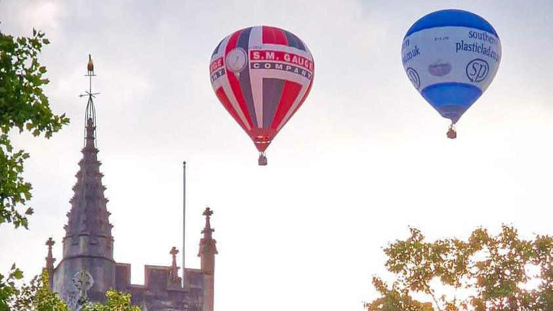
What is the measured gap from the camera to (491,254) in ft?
243

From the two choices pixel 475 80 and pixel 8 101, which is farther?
pixel 475 80

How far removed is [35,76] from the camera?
39.1m

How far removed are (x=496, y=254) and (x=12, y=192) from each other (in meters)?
38.5

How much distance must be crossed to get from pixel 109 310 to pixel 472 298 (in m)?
31.3

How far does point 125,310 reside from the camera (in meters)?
45.6

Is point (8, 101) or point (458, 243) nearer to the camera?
point (8, 101)

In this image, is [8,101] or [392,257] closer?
[8,101]

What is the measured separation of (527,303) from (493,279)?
5.65 ft

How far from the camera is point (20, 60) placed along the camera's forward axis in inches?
1545

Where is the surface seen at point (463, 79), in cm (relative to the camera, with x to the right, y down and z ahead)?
(855, -347, 7931)

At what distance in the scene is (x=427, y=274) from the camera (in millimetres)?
73500

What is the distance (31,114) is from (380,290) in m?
35.3

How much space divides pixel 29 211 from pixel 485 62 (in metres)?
44.3

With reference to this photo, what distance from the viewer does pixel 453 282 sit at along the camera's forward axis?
73.8 meters

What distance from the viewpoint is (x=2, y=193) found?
38.6 metres

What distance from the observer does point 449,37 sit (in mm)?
79438

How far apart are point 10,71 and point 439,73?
1666 inches

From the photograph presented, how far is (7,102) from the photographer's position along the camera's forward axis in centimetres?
3903

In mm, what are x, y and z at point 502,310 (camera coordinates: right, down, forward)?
(9403, 6437, 72250)

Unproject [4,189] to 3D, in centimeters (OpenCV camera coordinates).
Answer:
(-604, 75, 3853)
